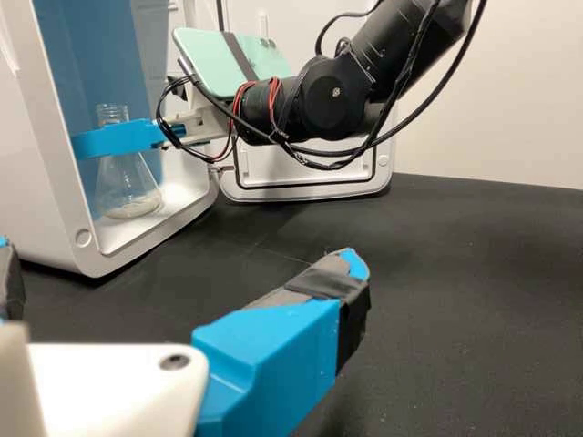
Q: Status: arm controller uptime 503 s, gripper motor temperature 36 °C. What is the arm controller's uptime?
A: The arm controller's uptime is 503 s.
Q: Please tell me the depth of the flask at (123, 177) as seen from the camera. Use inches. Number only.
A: 21.5
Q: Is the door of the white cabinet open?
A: Yes, the cabinet door is open.
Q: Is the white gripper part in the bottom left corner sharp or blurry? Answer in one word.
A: Blurry
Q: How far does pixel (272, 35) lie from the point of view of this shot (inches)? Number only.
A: 21.9
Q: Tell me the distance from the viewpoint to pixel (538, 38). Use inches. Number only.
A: 23.1
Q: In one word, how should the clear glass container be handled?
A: Gently
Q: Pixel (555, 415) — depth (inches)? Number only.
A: 10.6
